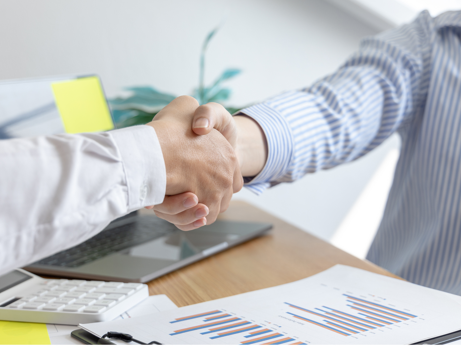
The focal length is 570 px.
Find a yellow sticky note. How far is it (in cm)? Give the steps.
Position in the image: (82, 105)
Endpoints: (61, 82), (105, 130)
Size in pixels = √((105 − 61)² + (130 − 82)²) = 65 px
Physical size ≈ 9.1 cm
Depth = focal length × physical size ÷ size in pixels = 570 × 9.1 ÷ 65 = 79.8 cm
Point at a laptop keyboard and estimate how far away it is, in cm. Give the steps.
Position in the image: (110, 243)
Endpoints: (33, 264), (170, 223)
Size in pixels = √((170 − 33)² + (264 − 223)²) = 143 px
Physical size ≈ 18.2 cm
Depth = focal length × physical size ÷ size in pixels = 570 × 18.2 ÷ 143 = 72.5 cm
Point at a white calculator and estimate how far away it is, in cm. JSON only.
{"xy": [50, 299], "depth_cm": 54.7}
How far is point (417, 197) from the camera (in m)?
0.866
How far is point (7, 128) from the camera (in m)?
0.712
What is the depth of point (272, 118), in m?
0.706
